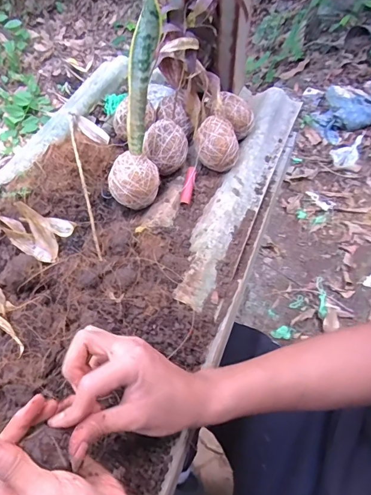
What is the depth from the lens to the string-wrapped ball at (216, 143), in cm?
54.4
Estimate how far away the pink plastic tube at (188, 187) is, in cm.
53.6
